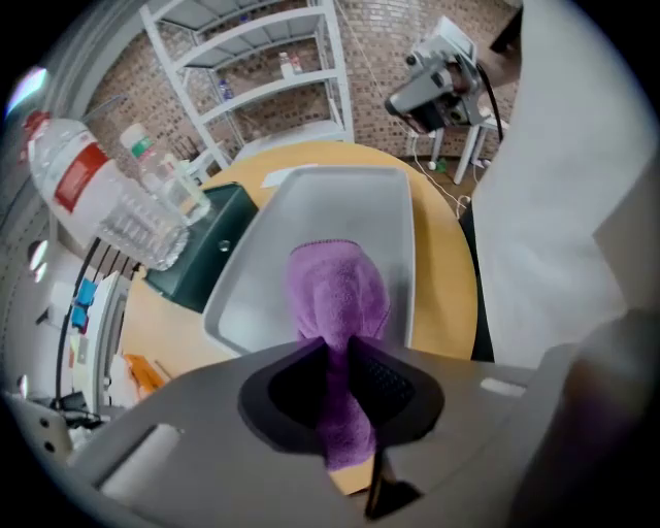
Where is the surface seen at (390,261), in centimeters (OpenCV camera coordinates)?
(7.7, 0.1, 20.2)

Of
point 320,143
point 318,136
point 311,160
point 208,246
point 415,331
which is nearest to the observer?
point 415,331

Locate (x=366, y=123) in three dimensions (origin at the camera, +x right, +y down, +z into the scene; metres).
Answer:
(0.342, -1.402, 1.250)

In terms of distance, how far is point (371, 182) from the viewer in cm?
29.0

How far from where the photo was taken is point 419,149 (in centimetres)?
146.2

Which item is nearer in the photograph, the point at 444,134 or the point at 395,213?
the point at 395,213

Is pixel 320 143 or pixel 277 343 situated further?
pixel 320 143

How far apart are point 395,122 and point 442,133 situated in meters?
0.59

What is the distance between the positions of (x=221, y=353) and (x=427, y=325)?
0.29 meters

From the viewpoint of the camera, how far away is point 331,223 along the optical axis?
25.1 cm

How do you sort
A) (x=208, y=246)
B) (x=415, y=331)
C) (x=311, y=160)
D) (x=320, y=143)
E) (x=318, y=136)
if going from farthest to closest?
(x=318, y=136) → (x=320, y=143) → (x=311, y=160) → (x=208, y=246) → (x=415, y=331)

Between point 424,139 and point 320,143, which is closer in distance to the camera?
point 320,143

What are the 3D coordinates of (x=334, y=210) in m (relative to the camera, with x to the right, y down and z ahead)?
(0.003, -0.088, 0.264)

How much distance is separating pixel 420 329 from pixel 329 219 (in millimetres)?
210

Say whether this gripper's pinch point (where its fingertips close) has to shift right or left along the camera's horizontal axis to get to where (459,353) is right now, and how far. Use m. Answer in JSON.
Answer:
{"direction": "right", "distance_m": 0.142}

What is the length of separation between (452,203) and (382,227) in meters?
1.46

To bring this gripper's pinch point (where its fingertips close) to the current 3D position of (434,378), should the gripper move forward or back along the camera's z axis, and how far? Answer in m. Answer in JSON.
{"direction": "back", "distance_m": 0.064}

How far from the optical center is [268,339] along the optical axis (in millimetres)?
173

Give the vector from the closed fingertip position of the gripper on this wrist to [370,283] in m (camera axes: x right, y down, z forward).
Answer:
(0.022, -0.036, 0.009)

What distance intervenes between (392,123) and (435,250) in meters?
1.82

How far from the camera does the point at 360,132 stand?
52.39 inches

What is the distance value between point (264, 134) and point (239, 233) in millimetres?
1614

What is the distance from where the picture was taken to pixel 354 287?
107mm

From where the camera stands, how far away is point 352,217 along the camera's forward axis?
25.1 cm

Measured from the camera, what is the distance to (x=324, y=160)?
1.319ft

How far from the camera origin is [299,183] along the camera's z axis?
326 millimetres

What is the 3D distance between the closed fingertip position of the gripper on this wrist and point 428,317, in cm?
12.3
